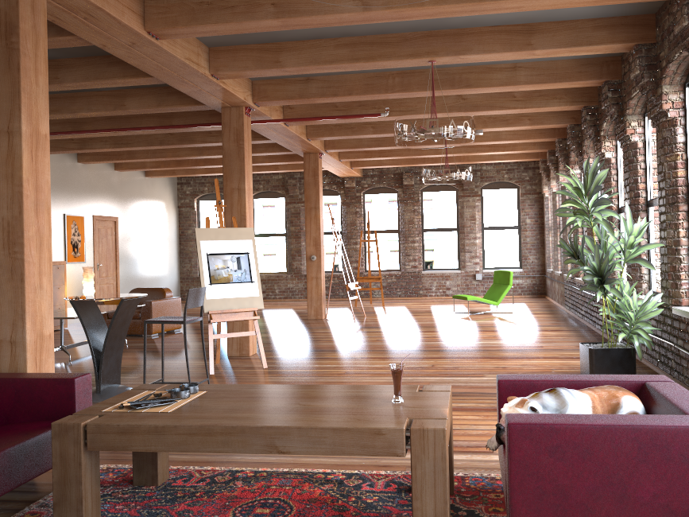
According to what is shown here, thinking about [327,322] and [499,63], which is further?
[327,322]

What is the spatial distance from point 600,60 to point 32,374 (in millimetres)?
6699

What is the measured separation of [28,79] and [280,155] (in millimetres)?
10296

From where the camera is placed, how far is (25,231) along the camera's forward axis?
435 centimetres

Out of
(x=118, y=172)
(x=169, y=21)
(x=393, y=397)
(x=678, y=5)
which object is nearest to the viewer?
(x=393, y=397)

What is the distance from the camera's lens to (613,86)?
7.90 m

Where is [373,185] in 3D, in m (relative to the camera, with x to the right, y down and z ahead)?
(0.72, -1.83, 17.64)

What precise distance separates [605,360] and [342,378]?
2510 mm

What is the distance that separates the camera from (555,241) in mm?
15080

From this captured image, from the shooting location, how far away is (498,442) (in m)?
3.20

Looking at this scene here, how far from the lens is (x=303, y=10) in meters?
5.51

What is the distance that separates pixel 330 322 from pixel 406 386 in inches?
345

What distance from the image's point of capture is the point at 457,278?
17379mm

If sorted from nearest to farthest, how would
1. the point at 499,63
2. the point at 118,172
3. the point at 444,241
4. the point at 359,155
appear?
the point at 499,63 → the point at 359,155 → the point at 118,172 → the point at 444,241

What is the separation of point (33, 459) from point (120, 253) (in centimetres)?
1233

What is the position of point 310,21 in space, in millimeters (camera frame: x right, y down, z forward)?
(-275, -1903, 5625)

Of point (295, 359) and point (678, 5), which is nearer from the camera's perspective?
point (678, 5)

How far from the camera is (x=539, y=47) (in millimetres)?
6610

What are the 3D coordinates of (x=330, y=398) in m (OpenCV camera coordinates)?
(-0.07, 0.69, 3.52)

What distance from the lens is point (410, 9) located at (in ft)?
17.7

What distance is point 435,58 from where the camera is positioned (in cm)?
682

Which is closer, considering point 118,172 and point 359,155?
point 359,155

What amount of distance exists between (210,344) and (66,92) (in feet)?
13.1
